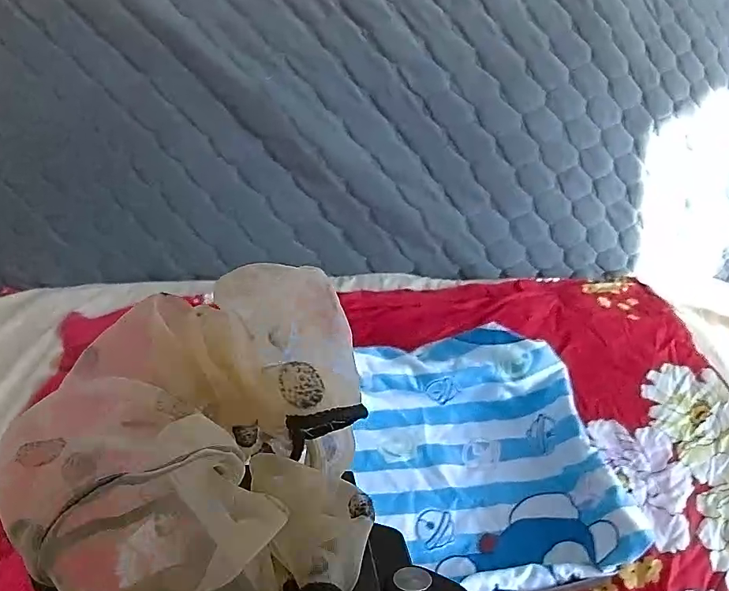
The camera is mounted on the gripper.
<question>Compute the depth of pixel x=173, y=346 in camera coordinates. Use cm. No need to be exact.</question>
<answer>9 centimetres.</answer>
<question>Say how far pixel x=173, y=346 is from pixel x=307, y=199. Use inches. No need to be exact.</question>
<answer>22 inches.</answer>
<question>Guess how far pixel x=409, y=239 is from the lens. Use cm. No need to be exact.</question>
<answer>65 centimetres.</answer>
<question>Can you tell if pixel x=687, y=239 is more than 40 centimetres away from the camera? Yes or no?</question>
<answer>Yes.</answer>
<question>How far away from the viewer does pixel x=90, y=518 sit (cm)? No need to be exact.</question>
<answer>6 centimetres.</answer>
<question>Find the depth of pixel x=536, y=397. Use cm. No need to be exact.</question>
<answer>44 centimetres.</answer>
